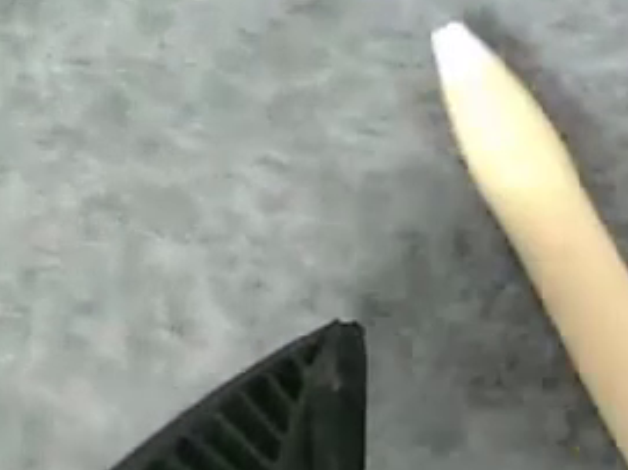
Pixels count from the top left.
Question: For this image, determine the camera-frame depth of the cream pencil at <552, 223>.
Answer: 118 mm

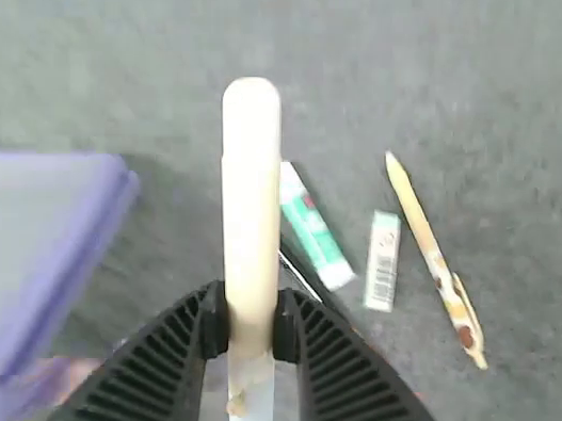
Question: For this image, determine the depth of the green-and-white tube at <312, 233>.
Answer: 293 mm

